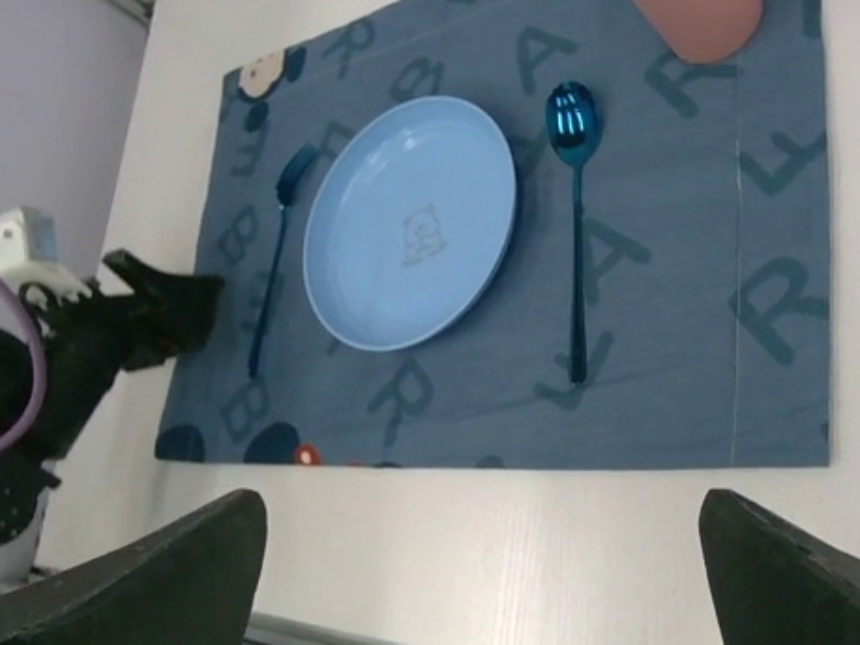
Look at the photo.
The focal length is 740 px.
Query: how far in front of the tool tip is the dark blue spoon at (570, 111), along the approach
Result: About 15.0 in, forward only.
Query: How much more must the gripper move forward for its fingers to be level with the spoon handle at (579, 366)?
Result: Estimated 9.3 in.
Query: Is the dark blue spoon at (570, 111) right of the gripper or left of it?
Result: Right, no doubt.
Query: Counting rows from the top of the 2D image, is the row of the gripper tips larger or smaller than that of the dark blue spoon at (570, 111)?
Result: The row number is larger for the gripper tips.
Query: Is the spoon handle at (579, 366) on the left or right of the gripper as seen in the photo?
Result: Confirmed: right.
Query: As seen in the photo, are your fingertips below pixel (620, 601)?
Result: No.
